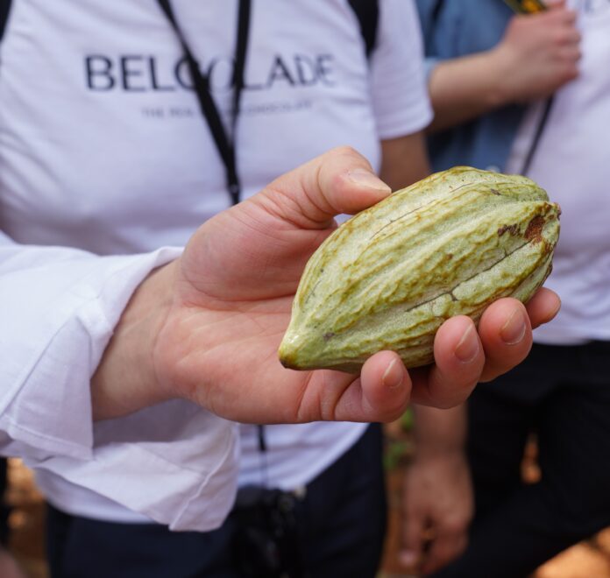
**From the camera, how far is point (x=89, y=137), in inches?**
20.2 in from the camera.

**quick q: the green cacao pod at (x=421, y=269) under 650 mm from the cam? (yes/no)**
Yes

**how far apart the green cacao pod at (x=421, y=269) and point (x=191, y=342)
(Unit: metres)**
Estimated: 0.112 m.

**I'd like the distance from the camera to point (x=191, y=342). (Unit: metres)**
Looks like 0.473 m.

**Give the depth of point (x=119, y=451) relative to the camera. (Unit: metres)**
I'd say 0.503 m.

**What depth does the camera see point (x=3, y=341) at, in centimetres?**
Somewhere near 46.6 cm.

